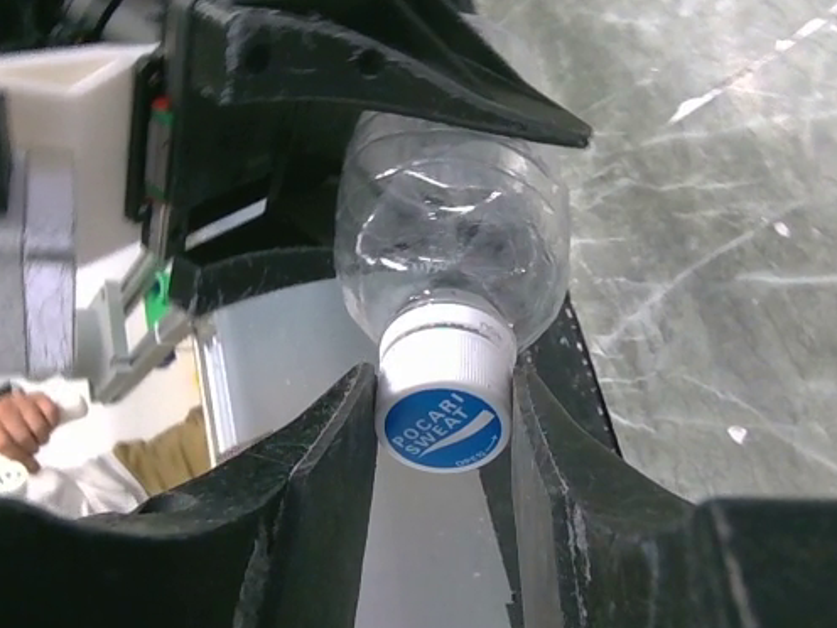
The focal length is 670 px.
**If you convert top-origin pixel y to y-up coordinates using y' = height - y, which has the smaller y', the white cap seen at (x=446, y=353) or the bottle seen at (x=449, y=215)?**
the white cap

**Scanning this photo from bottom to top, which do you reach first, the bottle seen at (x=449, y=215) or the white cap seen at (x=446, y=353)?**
the white cap

